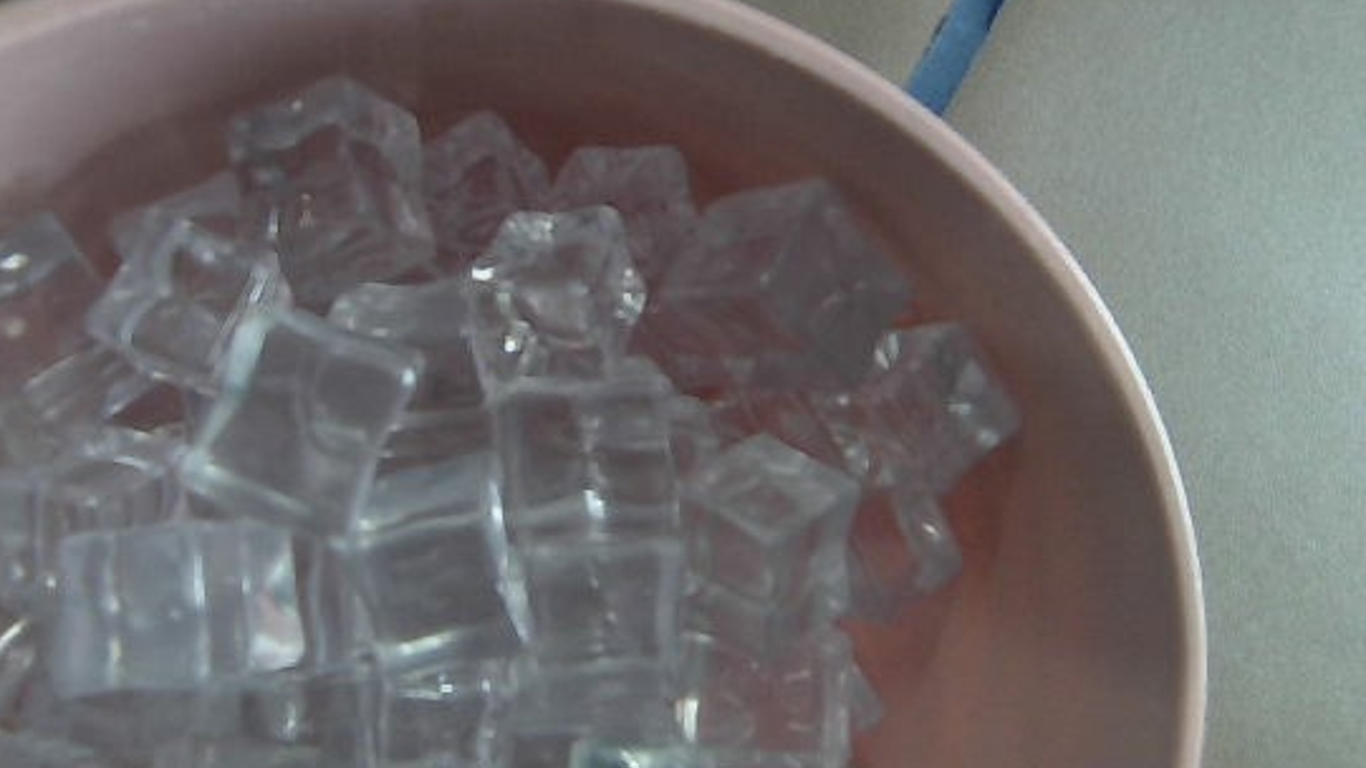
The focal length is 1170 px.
the pink bowl near (1031, 759) depth value: 17 cm
the ice near (167, 607) length: 3 cm
real distance the ice near (167, 607) to the pink bowl near (1031, 759): 13 cm
